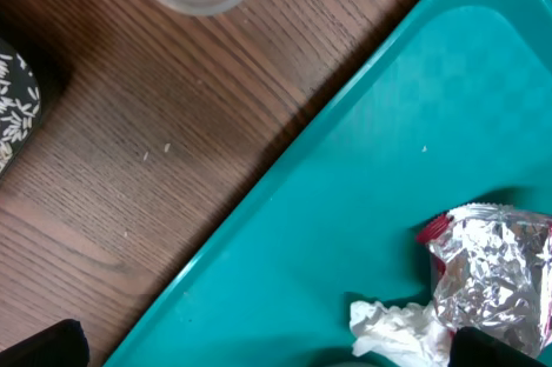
Input: Report fingertip-to-teal tray at (450, 128) range. Reply in plain English.
Output: It's 19.0 centimetres.
